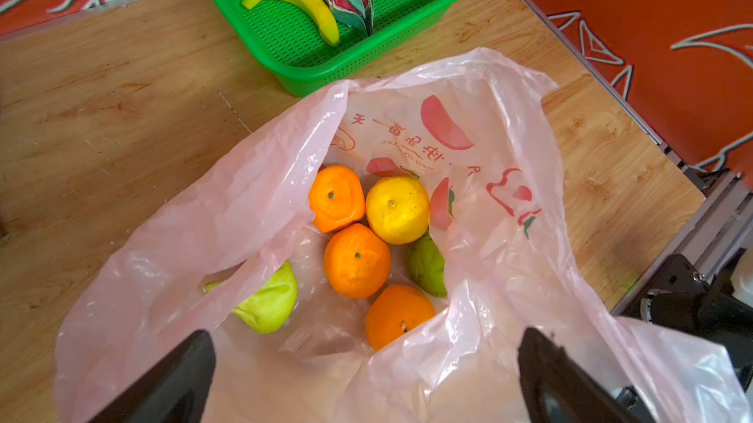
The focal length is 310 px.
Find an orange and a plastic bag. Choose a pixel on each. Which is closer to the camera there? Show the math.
Orange: at (358, 254), depth ≈ 33.2 cm
Plastic bag: at (450, 124), depth ≈ 24.9 cm
Depths: 24.9 < 33.2
Closer: plastic bag
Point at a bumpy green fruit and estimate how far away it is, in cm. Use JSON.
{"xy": [426, 262], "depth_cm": 33.6}
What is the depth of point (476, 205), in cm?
26.5
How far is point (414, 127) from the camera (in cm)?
27.2
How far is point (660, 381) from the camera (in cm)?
14.6
